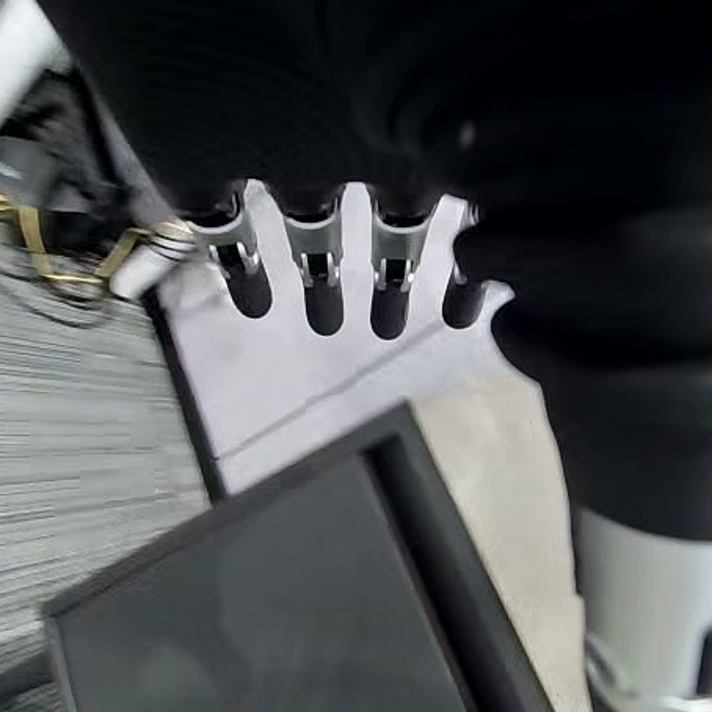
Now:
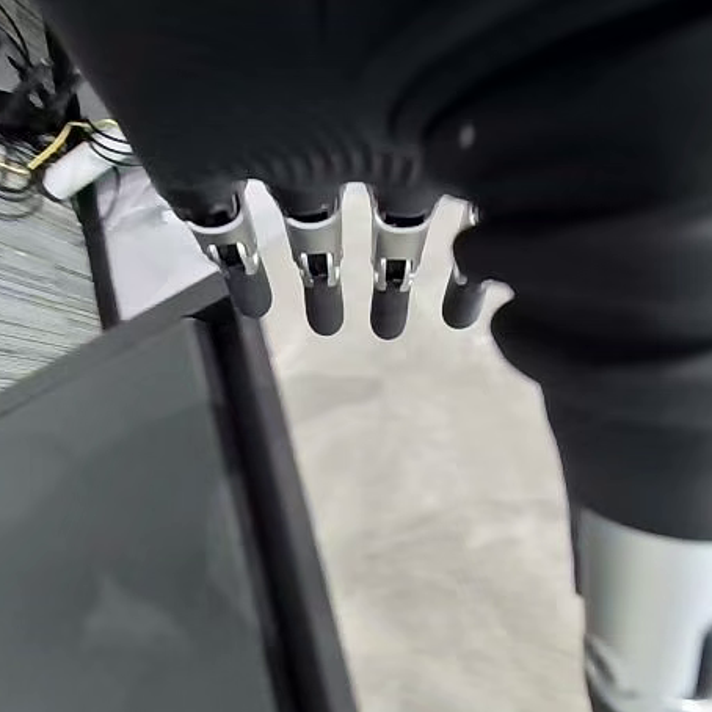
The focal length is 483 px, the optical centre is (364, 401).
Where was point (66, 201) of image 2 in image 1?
[135, 299]
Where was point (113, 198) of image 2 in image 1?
[178, 293]
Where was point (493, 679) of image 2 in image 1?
out of view
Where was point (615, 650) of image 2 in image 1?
on the gripper
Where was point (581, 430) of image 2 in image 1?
on the gripper
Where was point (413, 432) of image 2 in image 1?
hidden
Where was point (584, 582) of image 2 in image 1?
on the gripper
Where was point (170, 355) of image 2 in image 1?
[328, 473]
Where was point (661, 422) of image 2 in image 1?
on the gripper
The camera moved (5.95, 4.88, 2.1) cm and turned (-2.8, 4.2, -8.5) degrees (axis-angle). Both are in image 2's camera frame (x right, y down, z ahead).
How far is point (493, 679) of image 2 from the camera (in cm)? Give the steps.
Same point in image 1: out of view, so can't triangulate
Depth ≈ 19.3 cm
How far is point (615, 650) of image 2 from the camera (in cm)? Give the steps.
Same point in image 1: it moves with the camera, so can't triangulate
Depth ≈ 8.5 cm
